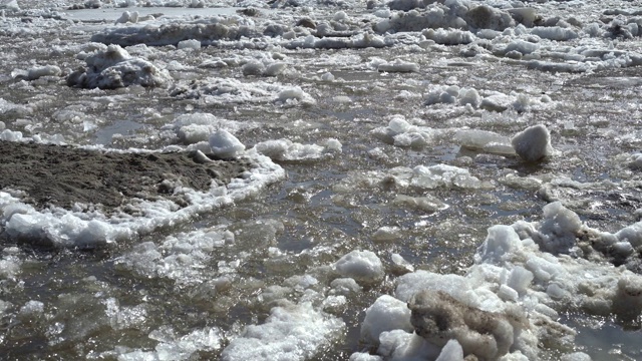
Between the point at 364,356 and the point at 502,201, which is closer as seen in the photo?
the point at 364,356

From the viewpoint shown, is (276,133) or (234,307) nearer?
(234,307)

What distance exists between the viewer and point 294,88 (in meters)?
7.49

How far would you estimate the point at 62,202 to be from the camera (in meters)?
4.04

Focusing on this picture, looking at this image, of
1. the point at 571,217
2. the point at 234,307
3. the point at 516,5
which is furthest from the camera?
the point at 516,5

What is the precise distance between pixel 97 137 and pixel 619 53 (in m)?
8.46

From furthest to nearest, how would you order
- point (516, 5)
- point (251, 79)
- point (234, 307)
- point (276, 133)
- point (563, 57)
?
point (516, 5)
point (563, 57)
point (251, 79)
point (276, 133)
point (234, 307)

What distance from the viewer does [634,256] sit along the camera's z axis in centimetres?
357

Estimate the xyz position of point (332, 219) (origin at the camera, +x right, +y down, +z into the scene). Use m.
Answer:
(0.07, 0.25, 4.14)

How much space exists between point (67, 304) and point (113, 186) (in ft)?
4.52

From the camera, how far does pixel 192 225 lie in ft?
13.2

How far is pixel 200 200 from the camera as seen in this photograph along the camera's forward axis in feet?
14.1

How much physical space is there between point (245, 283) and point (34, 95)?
566cm

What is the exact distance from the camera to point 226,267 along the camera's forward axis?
348cm

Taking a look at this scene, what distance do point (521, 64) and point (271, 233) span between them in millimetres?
7457

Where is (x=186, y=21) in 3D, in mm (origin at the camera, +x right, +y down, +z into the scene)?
(-2834, -3340, 13641)

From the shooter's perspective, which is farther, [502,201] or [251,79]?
[251,79]

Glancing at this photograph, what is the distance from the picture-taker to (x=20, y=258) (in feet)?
11.5

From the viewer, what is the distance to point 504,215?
420 centimetres

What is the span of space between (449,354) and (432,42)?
10.7 m

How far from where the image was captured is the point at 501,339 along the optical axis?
2.56 m

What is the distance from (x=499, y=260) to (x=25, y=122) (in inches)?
197

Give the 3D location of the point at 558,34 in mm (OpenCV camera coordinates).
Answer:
(4895, -3012, 13398)
